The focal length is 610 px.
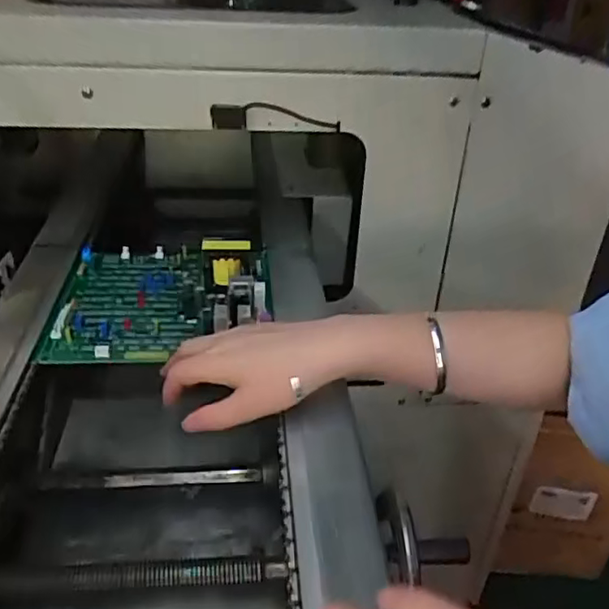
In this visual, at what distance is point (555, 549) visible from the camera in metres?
1.103

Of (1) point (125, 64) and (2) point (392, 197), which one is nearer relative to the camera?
(1) point (125, 64)

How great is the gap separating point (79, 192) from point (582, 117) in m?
0.698

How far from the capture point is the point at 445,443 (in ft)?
2.702

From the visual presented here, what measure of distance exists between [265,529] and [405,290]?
30.7 centimetres

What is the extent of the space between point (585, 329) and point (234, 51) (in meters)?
0.343

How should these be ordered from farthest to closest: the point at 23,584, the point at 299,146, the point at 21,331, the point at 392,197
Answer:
the point at 299,146, the point at 392,197, the point at 21,331, the point at 23,584

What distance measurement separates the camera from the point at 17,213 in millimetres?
934

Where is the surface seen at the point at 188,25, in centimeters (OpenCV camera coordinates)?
(-9.3, -22.5, 49.2)

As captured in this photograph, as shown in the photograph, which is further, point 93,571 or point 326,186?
point 326,186

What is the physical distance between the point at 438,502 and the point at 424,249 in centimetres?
41.9

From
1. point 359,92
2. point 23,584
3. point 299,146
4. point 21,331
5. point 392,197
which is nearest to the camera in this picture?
point 23,584

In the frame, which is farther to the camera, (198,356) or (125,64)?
(125,64)

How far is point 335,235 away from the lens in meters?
0.759

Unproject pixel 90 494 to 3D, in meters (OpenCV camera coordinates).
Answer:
(-0.163, 0.145, 0.464)

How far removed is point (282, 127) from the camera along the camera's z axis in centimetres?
56.2

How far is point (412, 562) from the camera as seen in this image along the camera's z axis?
40.4 cm

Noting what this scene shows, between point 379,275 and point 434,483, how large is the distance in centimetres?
36.6

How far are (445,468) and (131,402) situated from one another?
18.45 inches

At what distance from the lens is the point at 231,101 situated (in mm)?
569

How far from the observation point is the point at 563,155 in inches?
24.48

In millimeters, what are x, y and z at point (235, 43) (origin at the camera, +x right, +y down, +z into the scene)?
(-57, -216, 504)

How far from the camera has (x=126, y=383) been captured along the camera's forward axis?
22.81 inches
